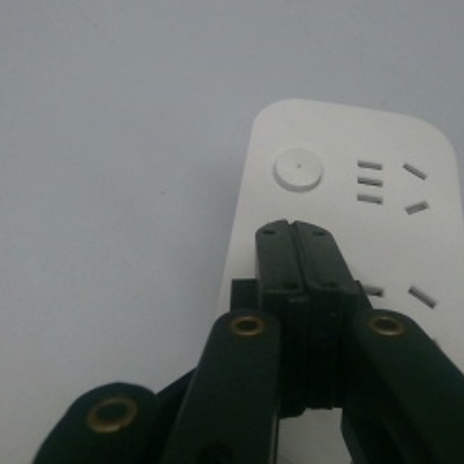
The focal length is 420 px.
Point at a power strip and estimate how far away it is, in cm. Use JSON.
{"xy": [350, 169], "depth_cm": 12.8}
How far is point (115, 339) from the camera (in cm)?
13.1
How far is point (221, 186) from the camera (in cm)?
16.1
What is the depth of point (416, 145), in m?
0.14
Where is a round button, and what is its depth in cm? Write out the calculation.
Pixel: (298, 169)
Edges: (275, 170), (321, 170)
Apparent span = 321 - 275 = 46 px
Physical span ≈ 1.4 cm
Distance from the camera = focal length × physical span / apparent span = 420 × 1.4 / 46 = 12.8 cm
